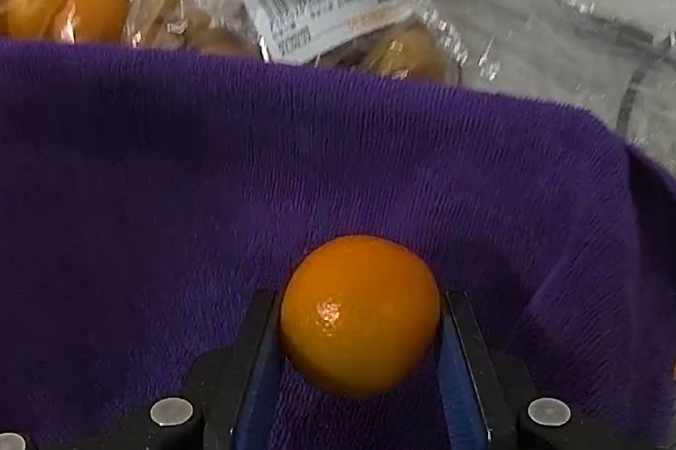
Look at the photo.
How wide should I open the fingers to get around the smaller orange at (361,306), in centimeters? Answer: 3.0 cm
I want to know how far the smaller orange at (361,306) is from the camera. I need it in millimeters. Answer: 100 mm
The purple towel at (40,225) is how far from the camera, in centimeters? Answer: 15.9 cm
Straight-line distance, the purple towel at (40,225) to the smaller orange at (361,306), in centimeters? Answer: 12.0 cm
